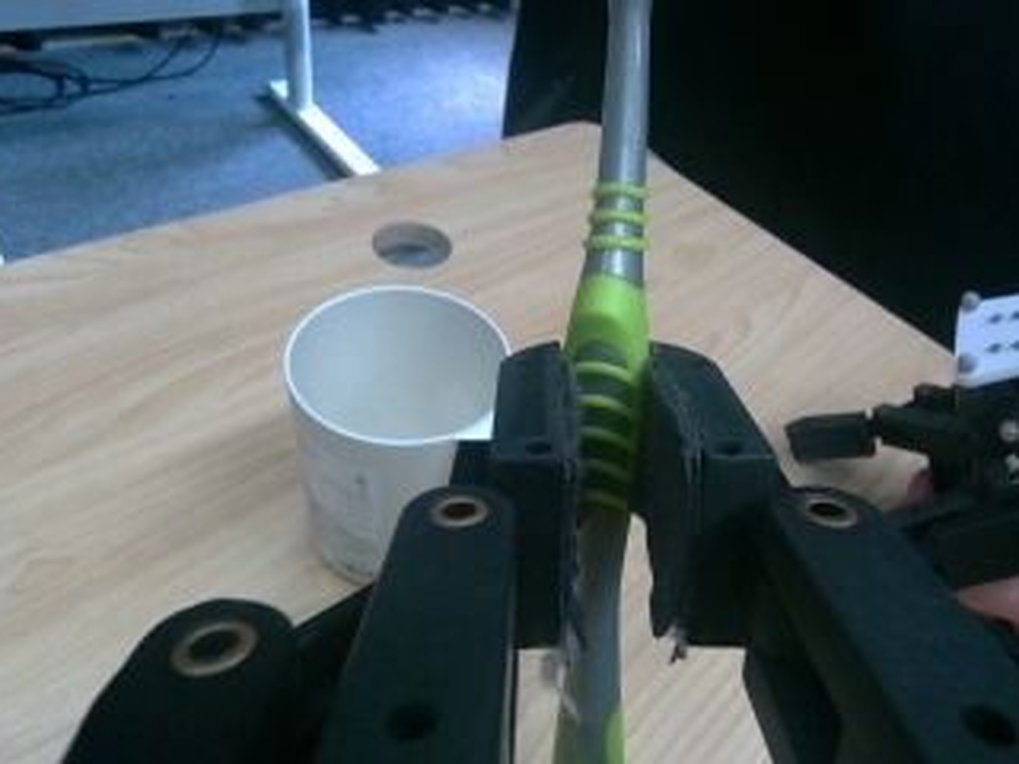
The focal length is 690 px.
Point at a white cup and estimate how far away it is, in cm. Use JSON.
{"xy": [396, 351], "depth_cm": 27.2}
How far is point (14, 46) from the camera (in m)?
1.673
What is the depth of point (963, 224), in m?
1.099
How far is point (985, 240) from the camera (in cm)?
108.3
